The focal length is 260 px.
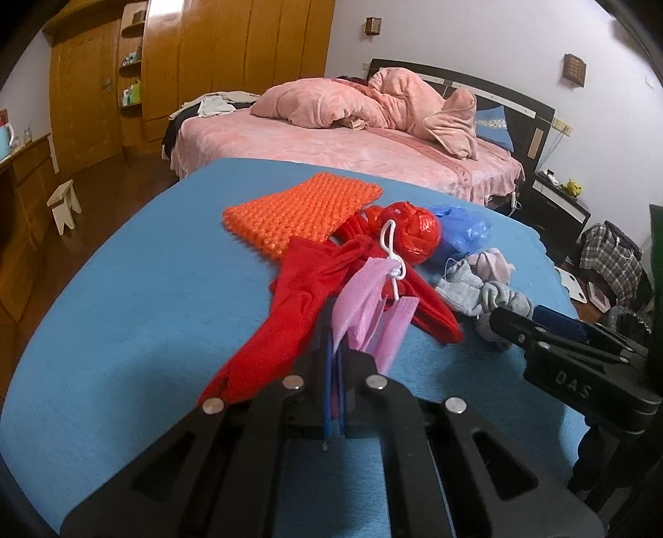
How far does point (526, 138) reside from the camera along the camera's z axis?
1319 millimetres

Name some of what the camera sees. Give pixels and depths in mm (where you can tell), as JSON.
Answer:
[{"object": "orange foam net sheet", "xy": [298, 213]}, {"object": "pink face mask", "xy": [375, 308], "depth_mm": 131}, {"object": "long red cloth", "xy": [290, 306], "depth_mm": 146}]

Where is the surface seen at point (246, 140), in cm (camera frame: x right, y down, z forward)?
(-23.9, -36.3, 60.9)

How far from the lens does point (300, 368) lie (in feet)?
0.290

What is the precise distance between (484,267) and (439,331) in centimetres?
6.9

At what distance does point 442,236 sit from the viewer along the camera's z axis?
199 mm

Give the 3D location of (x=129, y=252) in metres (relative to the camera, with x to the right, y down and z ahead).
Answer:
(-0.201, -0.020, 0.192)

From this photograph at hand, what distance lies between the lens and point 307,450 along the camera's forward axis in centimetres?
10.5

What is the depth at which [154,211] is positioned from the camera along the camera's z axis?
0.811ft

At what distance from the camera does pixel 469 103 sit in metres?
0.765

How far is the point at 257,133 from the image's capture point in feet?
2.270

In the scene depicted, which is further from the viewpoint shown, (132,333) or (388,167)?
(388,167)

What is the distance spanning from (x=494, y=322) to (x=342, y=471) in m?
0.128

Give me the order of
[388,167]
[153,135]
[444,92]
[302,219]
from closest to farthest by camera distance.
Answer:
[302,219]
[388,167]
[444,92]
[153,135]

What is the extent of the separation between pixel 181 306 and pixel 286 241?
3.67 inches

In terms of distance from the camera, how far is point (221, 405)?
0.207 ft

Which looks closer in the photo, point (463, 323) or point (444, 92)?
point (463, 323)

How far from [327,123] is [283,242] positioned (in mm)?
804
